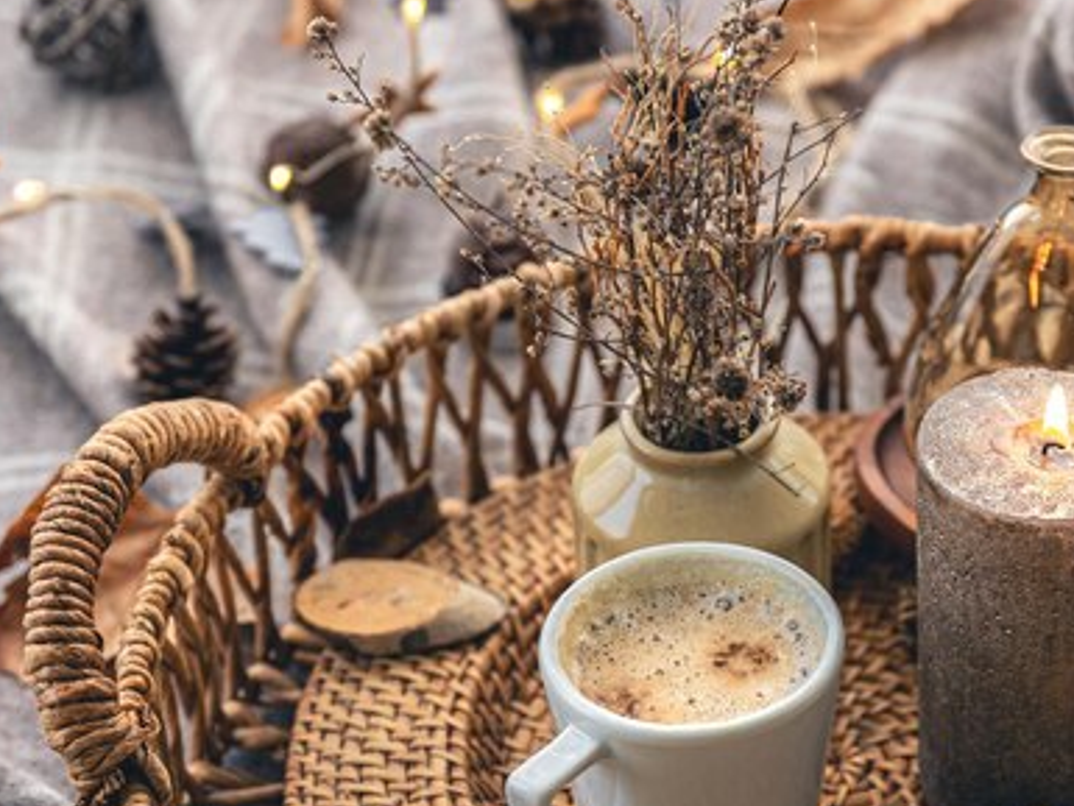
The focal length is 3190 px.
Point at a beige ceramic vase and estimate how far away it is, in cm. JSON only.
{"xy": [704, 495], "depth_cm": 88.8}
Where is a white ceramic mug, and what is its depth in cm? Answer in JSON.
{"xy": [679, 787], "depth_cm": 81.3}
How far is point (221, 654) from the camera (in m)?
0.94
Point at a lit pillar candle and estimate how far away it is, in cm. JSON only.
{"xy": [1041, 592], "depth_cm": 82.9}
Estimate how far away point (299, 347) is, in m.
1.15
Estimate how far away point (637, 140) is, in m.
0.84
